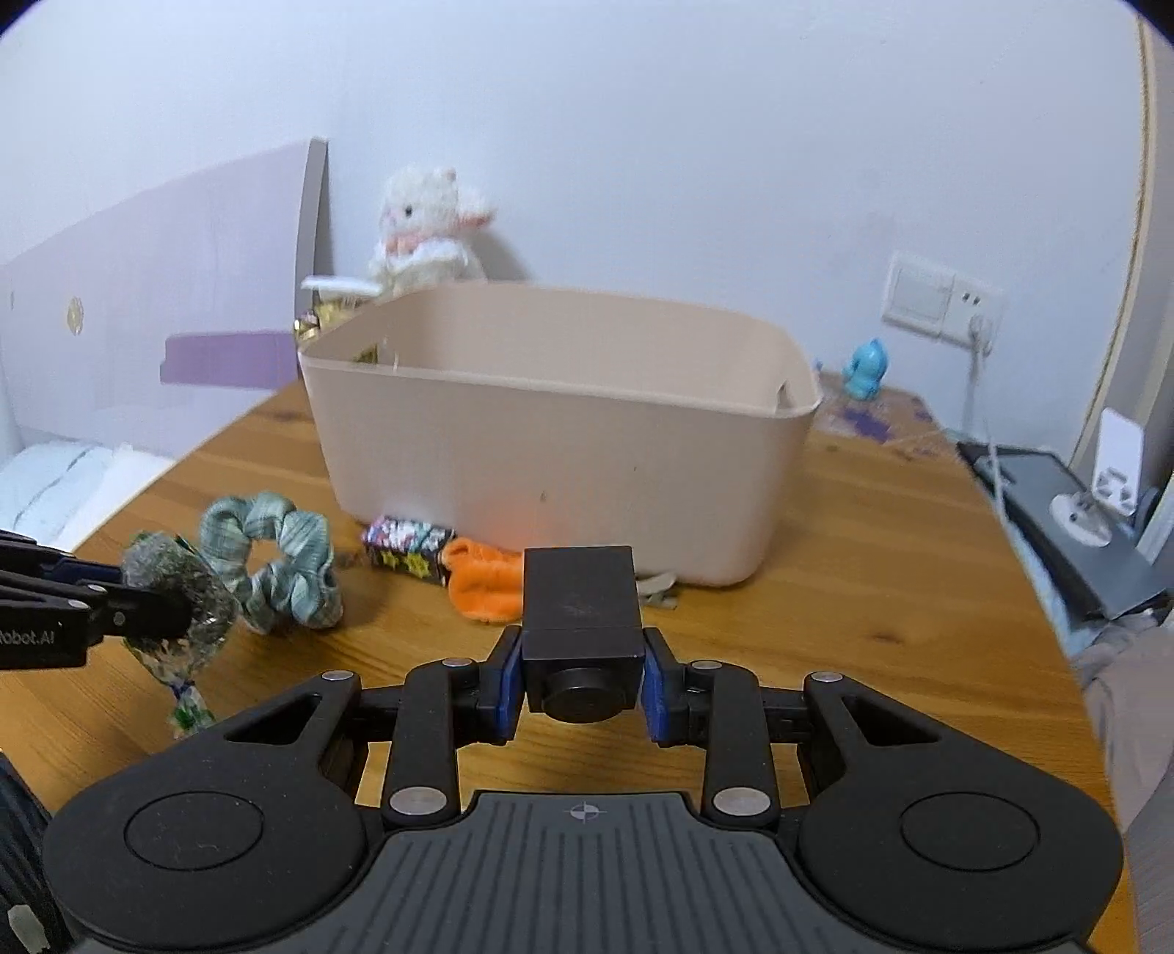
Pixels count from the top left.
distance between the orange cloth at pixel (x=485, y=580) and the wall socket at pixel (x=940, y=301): 0.657 metres
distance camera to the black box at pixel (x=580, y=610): 0.136 metres
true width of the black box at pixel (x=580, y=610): 0.029 metres
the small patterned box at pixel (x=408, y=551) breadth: 0.030 metres
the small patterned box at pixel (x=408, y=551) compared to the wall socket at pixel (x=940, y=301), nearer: The small patterned box
